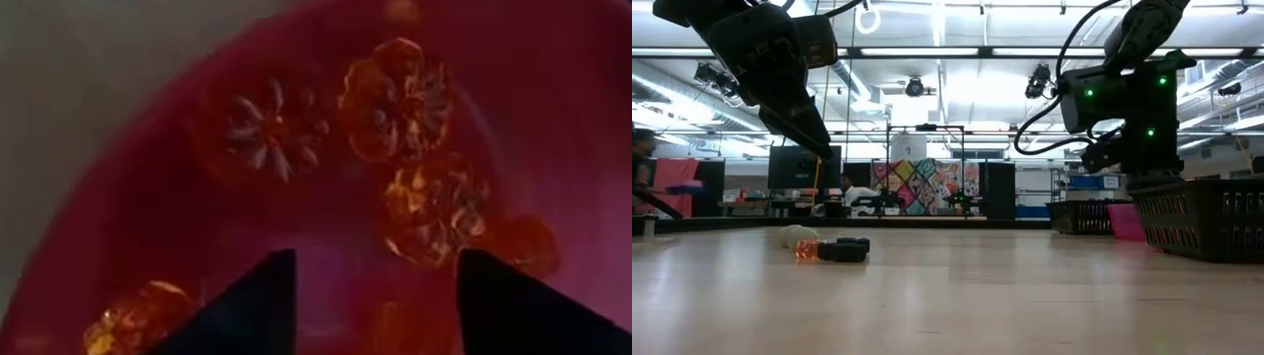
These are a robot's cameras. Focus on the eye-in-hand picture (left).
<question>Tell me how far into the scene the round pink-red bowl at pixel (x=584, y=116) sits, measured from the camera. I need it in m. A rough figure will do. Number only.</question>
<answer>0.11</answer>
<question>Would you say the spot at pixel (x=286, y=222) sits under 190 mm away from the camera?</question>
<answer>yes</answer>
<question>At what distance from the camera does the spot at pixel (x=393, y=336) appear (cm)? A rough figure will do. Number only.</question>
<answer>12</answer>
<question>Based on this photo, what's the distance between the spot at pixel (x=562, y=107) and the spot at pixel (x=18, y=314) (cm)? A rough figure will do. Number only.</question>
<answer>10</answer>
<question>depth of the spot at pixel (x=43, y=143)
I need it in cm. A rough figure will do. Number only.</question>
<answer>10</answer>
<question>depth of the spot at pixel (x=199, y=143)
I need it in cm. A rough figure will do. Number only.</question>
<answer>10</answer>
